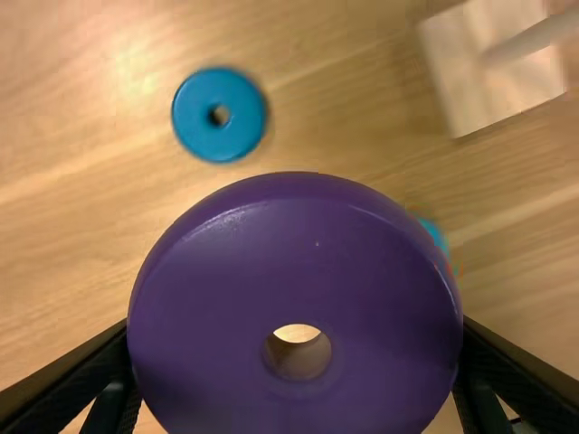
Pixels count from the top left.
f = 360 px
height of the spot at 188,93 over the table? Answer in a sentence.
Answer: It's 1.9 cm up.
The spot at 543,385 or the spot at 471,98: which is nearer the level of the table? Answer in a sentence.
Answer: The spot at 471,98 is lower.
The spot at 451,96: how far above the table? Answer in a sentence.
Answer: Its height is 1.9 cm.
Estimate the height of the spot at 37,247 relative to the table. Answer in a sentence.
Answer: It's 0.0 cm up.
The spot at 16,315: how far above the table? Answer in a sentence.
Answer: Its height is 0.0 cm.
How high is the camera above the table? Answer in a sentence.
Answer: It's 27.6 cm up.
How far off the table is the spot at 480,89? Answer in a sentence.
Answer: It's 2.0 cm up.
